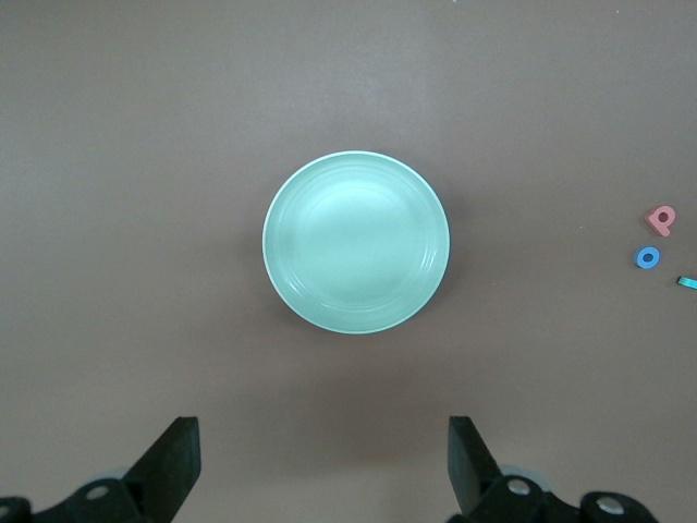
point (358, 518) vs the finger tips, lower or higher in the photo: Lower.
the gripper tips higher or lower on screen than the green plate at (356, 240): Lower.
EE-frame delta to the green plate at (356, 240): Right: 1 cm / up: 6 cm / forward: 31 cm.
